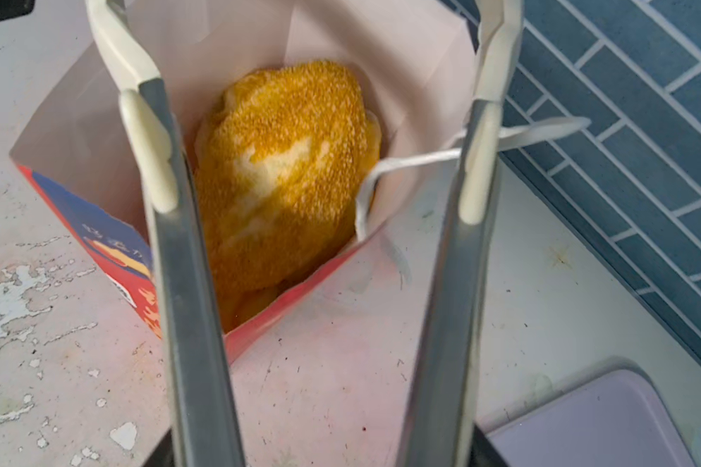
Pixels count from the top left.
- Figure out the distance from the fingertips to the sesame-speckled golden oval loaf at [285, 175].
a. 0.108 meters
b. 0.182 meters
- b.
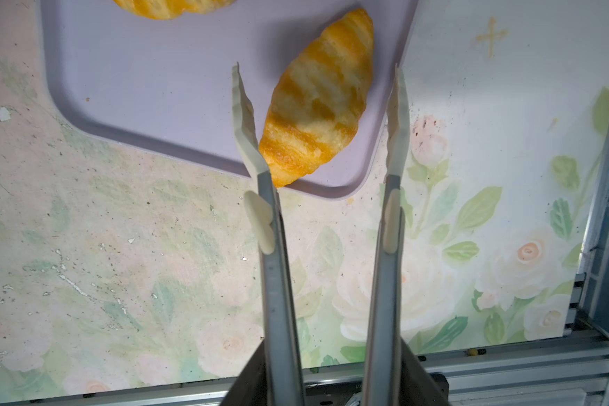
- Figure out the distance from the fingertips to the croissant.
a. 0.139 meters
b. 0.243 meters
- a.
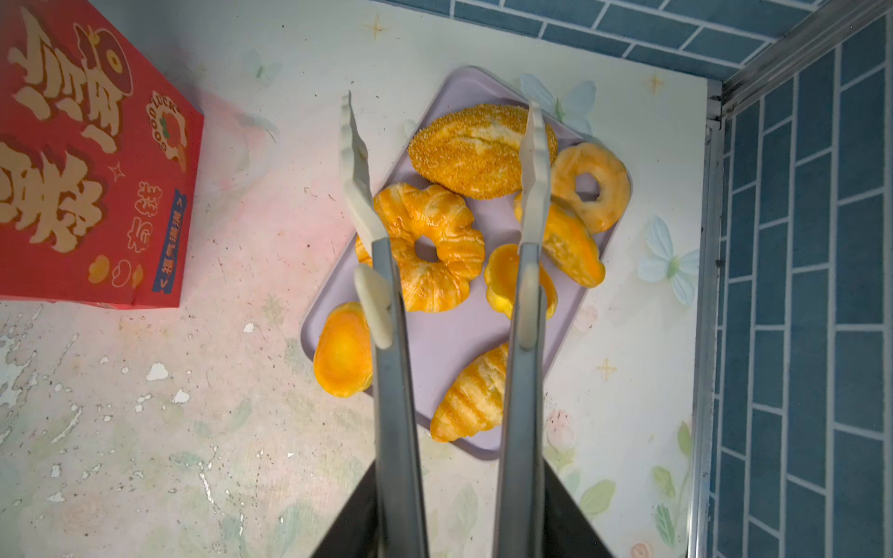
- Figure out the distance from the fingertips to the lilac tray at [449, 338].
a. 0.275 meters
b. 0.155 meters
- a.
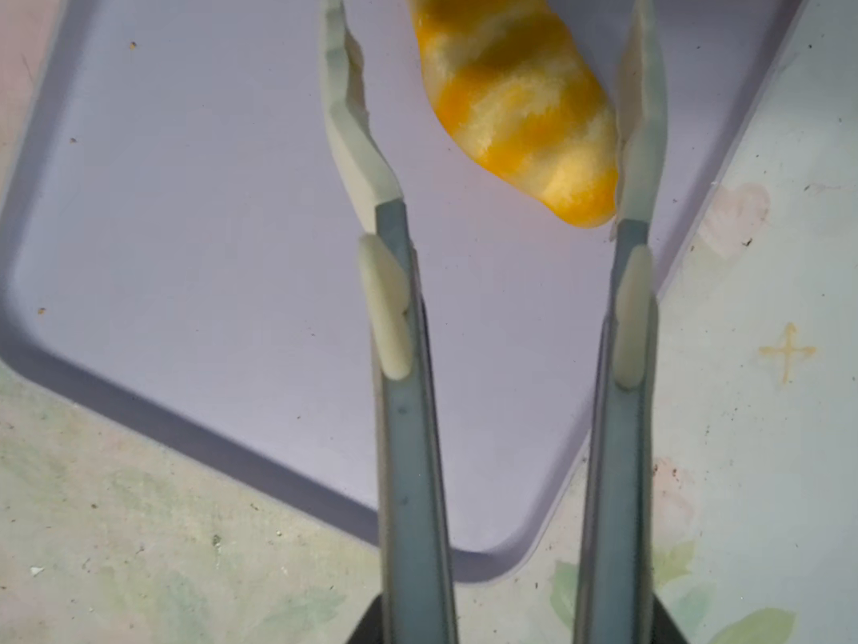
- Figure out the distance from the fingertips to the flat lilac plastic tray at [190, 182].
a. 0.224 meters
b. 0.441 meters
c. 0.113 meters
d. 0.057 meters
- a.
